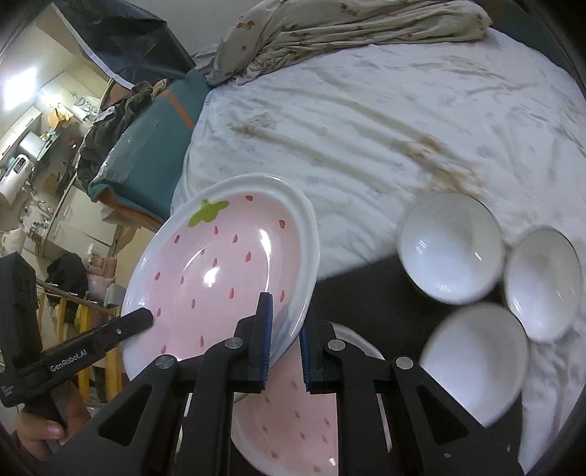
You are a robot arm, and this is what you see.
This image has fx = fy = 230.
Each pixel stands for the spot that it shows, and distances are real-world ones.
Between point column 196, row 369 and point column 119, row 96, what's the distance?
~41.0 inches
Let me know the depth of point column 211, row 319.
About 6.1 inches from the camera.
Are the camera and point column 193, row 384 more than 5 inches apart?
No
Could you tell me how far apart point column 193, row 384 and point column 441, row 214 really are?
The distance is about 10.0 inches.
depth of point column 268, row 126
That's 18.2 inches.
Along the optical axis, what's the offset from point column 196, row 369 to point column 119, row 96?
Point column 119, row 96 sits 20.2 inches further back.
